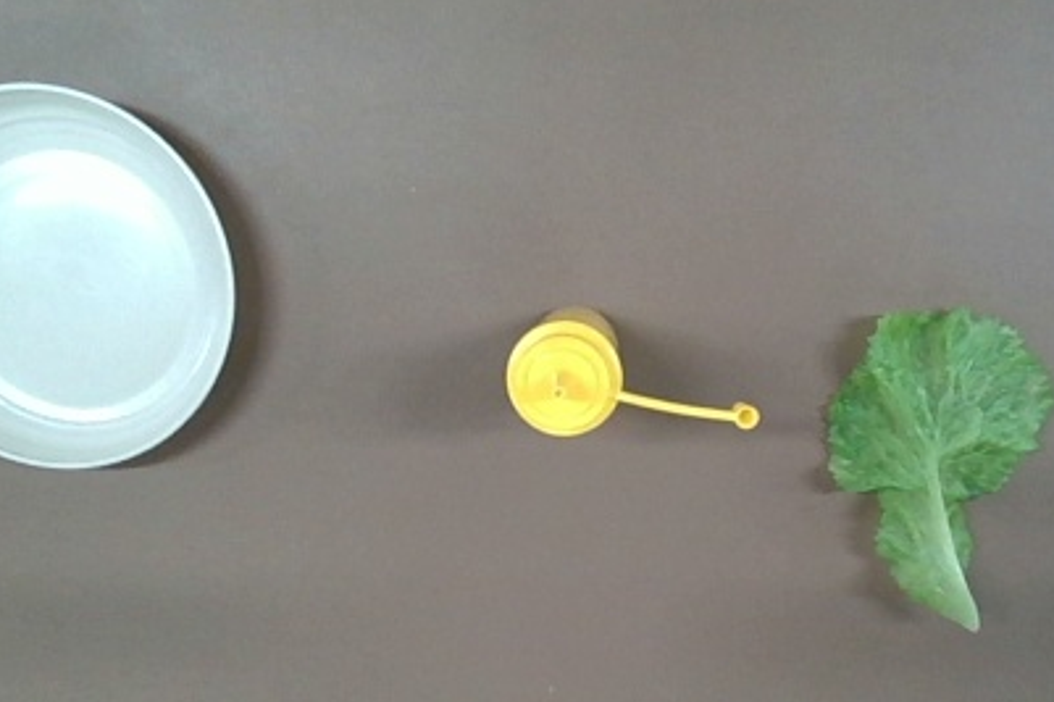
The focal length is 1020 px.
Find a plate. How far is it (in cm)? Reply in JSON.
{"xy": [45, 285], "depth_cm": 54.6}
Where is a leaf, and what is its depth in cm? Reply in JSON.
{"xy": [947, 403], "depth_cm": 54.0}
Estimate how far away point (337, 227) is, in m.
0.544
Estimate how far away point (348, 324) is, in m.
0.555
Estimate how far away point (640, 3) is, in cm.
51.8
